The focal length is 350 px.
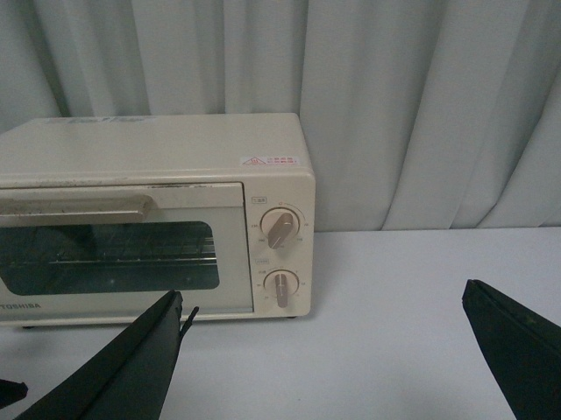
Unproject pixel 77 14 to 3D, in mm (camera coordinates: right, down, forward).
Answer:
(-226, -222, 383)

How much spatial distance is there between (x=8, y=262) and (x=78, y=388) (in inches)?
14.74

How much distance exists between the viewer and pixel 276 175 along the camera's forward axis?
0.304 meters

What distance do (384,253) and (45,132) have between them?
48.6cm

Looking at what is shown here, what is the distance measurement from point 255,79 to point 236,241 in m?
0.228

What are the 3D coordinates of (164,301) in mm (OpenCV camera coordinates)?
(-30, 23, 91)

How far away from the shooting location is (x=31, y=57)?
0.424 m

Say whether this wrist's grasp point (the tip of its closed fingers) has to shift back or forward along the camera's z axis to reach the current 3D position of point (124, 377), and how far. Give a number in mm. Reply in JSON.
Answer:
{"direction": "back", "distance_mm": 31}

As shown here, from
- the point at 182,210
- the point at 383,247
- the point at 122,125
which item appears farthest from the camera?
the point at 383,247

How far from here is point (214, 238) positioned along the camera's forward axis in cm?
33.5

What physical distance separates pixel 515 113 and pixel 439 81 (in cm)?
13.8

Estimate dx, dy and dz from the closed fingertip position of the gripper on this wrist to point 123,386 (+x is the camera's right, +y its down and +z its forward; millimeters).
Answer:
(-40, 12, -31)

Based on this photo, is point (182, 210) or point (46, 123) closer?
point (182, 210)

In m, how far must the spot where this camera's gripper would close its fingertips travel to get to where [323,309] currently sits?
0.363

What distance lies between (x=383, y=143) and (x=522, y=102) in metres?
0.189

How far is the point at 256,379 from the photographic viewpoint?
36.3 cm

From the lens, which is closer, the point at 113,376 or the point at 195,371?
the point at 113,376

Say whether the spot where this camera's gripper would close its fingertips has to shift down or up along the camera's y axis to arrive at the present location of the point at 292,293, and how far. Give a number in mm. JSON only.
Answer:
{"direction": "down", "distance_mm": 64}

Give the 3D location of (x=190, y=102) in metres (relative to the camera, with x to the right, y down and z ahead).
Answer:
(-0.118, -0.146, 0.455)

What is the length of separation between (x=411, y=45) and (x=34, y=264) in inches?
19.69

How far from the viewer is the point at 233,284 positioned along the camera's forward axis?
370 mm

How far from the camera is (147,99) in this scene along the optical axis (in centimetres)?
46.4

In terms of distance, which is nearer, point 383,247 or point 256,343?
point 256,343

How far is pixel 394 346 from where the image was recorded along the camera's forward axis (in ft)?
1.303

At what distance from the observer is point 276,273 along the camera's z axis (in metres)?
0.360

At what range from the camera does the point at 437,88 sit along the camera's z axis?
0.432 m

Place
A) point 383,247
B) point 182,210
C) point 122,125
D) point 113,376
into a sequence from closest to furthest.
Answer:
point 113,376 → point 182,210 → point 122,125 → point 383,247
